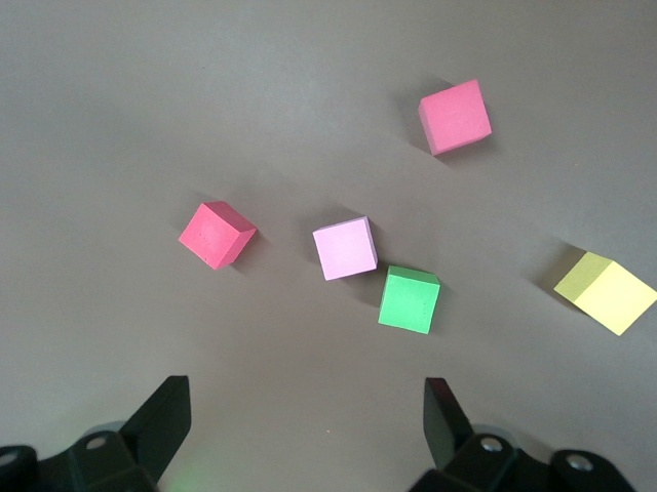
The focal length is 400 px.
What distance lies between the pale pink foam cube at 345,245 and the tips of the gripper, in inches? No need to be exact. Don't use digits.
twelve inches
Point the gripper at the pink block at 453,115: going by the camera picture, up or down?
up
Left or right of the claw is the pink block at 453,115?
right
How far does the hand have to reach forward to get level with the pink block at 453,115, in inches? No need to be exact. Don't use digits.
eleven inches
